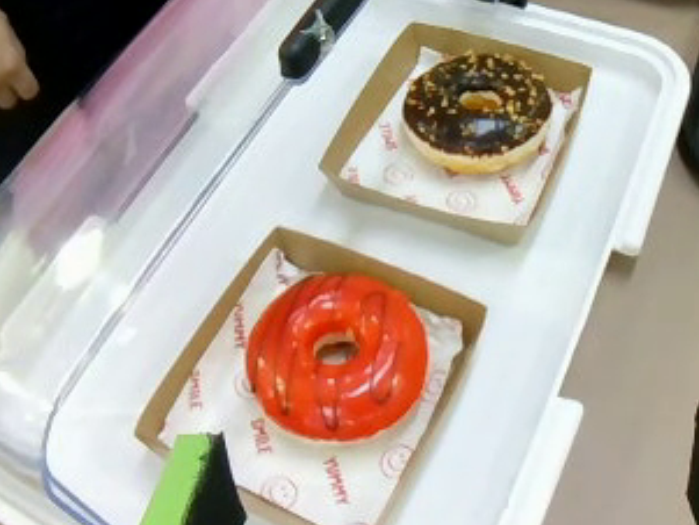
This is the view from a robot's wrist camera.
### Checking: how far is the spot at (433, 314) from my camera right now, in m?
0.447 m

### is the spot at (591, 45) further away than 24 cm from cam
yes

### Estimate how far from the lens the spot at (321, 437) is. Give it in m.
0.404 m

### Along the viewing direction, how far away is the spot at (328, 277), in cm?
44.7 cm

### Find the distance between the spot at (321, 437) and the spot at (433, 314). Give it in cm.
9.2 cm

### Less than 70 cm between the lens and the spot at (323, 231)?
yes

